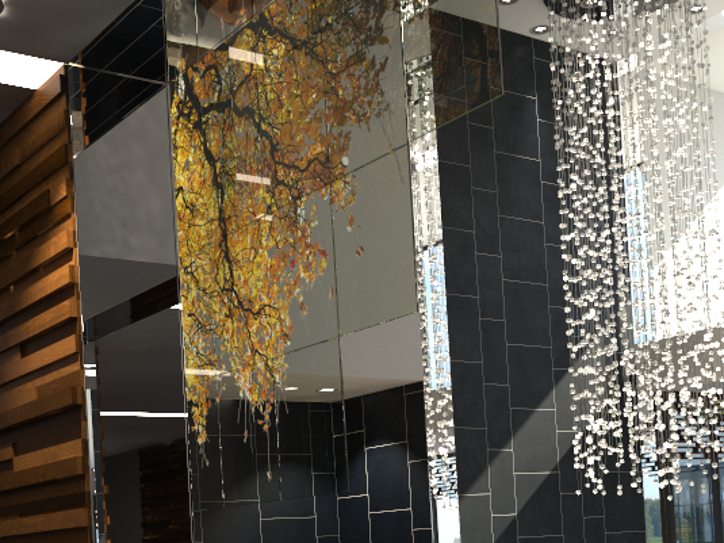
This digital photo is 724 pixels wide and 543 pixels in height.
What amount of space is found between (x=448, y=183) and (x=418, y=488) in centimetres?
258

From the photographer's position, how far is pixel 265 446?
15.2 feet

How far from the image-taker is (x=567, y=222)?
11.0 metres

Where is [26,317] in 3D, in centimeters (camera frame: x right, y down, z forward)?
(-99, 13, 347)

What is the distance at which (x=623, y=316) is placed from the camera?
30.4ft

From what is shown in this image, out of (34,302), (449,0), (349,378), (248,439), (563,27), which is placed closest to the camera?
(34,302)

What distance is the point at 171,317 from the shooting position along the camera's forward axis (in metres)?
3.34

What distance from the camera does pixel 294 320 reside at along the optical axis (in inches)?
179

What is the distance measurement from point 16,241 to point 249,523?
6604 millimetres

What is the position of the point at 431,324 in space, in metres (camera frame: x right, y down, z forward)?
(0.57, 0.44, 9.75)

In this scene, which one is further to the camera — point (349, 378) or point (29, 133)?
point (349, 378)

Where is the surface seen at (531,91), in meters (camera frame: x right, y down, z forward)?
(1.50, -1.54, 11.06)

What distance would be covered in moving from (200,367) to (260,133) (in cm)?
102

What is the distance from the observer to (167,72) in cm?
344

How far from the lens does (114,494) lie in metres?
3.10

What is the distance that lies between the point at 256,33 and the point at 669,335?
17.5 ft

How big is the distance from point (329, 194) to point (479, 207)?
238 inches

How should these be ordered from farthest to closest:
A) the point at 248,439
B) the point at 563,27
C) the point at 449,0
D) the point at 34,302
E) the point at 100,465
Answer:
the point at 563,27, the point at 248,439, the point at 449,0, the point at 34,302, the point at 100,465

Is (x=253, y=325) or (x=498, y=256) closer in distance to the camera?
(x=253, y=325)

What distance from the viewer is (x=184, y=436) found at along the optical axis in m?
3.28

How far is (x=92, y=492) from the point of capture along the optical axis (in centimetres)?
307

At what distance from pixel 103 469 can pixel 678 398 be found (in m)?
9.09

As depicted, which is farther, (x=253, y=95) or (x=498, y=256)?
(x=498, y=256)
